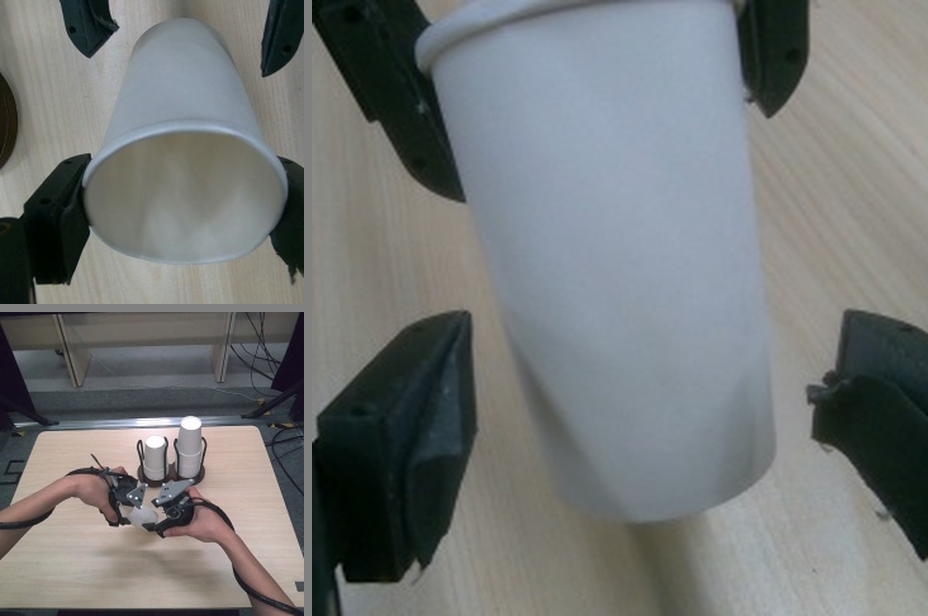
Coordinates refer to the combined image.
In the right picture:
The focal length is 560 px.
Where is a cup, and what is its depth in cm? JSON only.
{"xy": [613, 257], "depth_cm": 8.8}
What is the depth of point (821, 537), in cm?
15.6
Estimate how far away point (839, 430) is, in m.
0.089
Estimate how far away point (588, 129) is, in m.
0.083
